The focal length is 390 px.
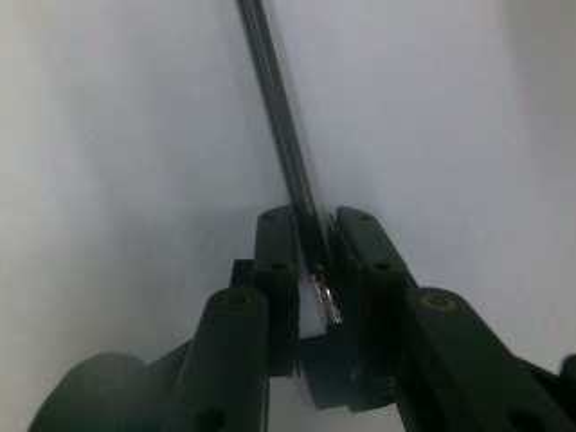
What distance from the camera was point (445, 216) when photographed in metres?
0.107

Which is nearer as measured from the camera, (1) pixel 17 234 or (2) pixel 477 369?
(2) pixel 477 369

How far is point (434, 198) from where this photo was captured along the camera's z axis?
10.6cm

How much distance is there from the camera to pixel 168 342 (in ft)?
0.375

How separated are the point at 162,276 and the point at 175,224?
0.016 metres

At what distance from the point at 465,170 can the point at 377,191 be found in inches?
0.94

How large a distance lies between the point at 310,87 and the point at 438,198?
0.148 ft

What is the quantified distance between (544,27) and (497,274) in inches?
2.53

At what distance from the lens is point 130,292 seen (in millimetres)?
111

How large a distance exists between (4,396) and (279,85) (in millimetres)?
125

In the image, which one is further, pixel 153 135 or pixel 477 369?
pixel 153 135

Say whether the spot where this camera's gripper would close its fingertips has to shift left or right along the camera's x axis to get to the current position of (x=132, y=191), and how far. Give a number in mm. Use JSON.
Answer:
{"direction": "left", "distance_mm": 49}

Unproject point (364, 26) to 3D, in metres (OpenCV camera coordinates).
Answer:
(0.019, -0.047, 0.098)

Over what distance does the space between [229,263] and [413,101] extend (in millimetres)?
65

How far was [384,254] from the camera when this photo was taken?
0.074m

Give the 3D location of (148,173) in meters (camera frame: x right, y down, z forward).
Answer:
(-0.038, -0.011, 0.105)

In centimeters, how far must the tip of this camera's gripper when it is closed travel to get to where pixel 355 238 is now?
3.4

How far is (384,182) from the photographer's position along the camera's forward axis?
10.5cm

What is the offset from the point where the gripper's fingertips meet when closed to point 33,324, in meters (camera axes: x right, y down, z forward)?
(-0.082, 0.026, 0.001)

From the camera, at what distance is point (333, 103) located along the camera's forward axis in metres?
0.101

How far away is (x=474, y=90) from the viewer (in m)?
0.101

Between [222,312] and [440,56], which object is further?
[440,56]

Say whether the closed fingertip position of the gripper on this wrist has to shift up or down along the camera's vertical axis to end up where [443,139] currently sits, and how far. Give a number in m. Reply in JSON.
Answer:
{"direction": "up", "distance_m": 0.026}

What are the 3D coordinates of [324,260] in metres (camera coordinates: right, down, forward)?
(0.009, 0.010, 0.091)

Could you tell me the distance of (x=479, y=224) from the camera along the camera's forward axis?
10.7 centimetres
